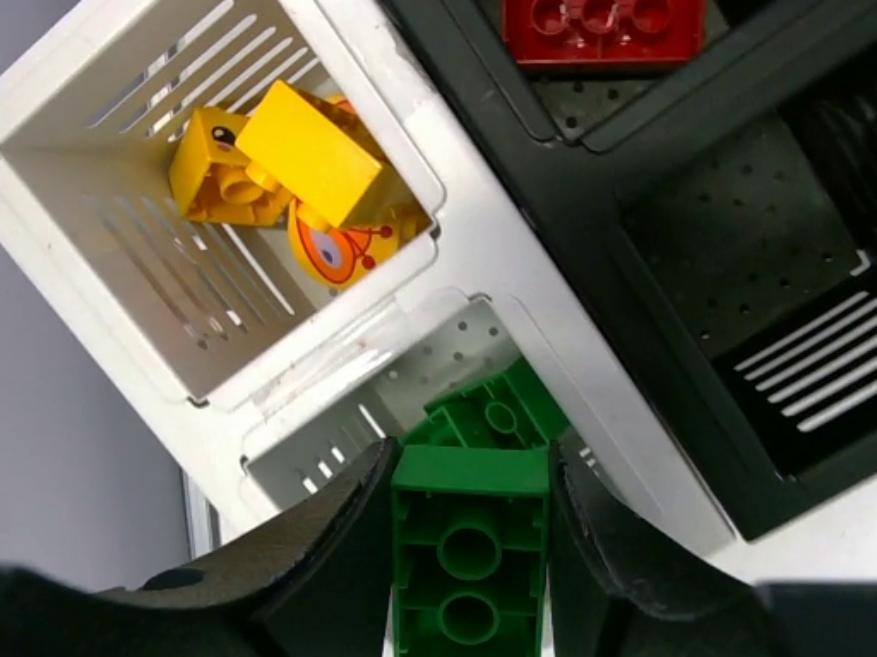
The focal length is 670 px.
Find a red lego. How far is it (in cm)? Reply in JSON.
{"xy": [579, 12], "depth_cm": 21.5}
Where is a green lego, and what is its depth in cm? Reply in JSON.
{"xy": [470, 505], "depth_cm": 13.3}
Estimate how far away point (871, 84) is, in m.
0.17
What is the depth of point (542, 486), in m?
0.13
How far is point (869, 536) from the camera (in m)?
0.30
